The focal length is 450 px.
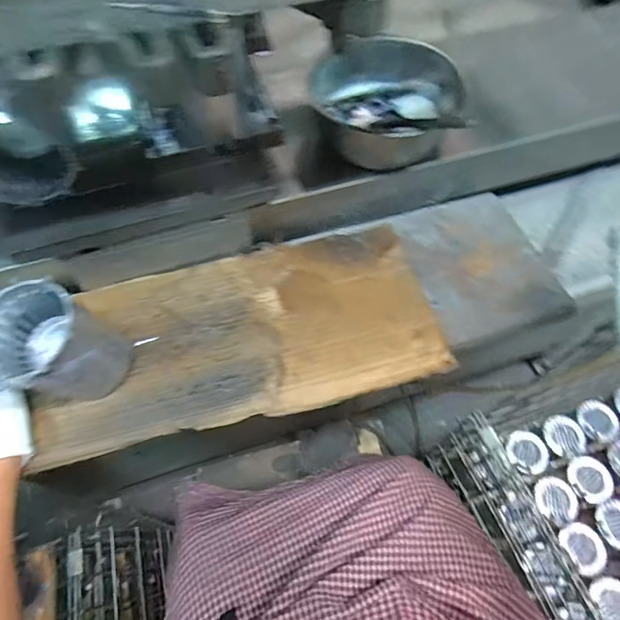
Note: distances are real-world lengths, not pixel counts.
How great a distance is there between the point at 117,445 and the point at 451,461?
0.790 meters

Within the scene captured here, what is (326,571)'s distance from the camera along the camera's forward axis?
496 millimetres

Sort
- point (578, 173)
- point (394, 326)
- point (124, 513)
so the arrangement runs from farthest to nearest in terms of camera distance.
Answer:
point (124, 513) > point (578, 173) > point (394, 326)

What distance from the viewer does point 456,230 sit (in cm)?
59.2

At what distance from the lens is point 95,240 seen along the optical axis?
0.504 meters

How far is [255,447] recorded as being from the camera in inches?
43.13

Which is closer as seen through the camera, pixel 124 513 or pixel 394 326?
pixel 394 326

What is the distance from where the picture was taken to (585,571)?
86.4cm

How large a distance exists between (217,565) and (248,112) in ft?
1.715

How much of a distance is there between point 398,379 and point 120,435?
0.290m

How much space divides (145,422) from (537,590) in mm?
780

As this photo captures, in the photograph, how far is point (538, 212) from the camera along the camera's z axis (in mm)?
700

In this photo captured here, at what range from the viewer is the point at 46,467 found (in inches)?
17.07

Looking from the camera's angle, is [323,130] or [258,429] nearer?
[323,130]

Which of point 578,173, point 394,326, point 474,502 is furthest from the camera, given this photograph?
point 474,502

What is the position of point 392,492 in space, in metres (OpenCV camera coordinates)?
(0.106, 0.232, 0.573)

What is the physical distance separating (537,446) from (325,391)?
28.99 inches

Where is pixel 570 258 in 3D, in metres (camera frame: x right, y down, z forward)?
(0.377, -0.074, 0.649)

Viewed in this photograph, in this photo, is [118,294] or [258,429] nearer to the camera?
[118,294]

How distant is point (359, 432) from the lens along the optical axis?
45.18 inches

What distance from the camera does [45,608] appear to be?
620 mm

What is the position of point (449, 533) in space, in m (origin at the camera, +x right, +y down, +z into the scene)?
(0.162, 0.260, 0.524)

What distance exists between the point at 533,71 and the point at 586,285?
0.331 meters
